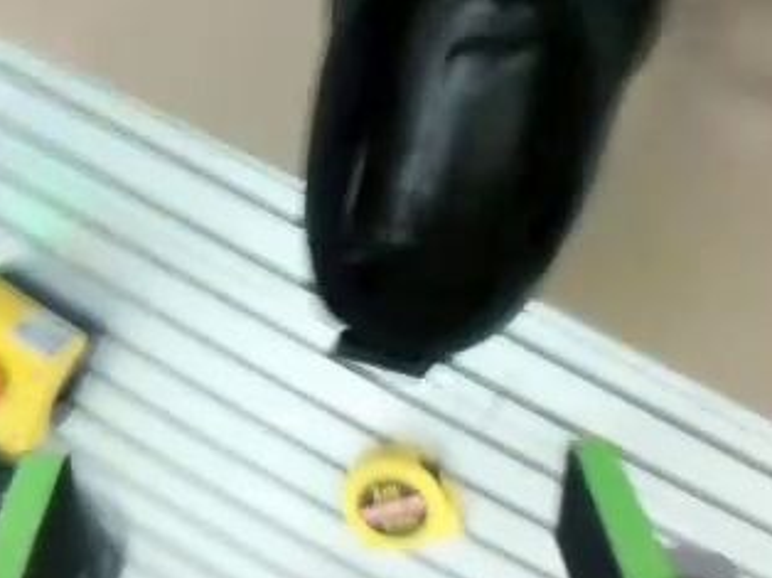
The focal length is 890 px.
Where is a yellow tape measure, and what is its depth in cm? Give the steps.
Location: (401, 507)
Opposite edges: (345, 496), (458, 496)
Apparent size = 458 − 345 = 113 px
Real size ≈ 6.2 cm
Depth = focal length × real size ÷ apparent size = 890 × 6.2 ÷ 113 = 48.8 cm
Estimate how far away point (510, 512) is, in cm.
46.9
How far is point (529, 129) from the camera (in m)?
0.196
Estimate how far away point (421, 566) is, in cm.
49.7
